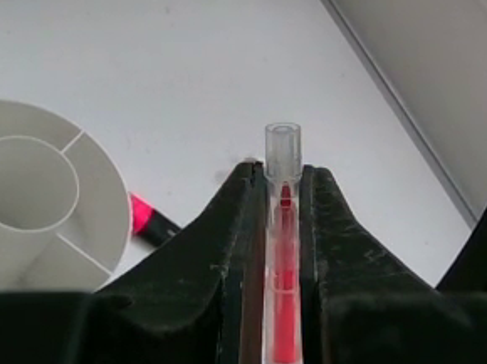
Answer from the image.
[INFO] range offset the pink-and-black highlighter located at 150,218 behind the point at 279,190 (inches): 16.4
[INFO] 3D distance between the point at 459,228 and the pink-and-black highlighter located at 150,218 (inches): 16.3
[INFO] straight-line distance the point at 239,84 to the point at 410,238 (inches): 10.1
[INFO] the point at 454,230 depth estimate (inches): 30.7
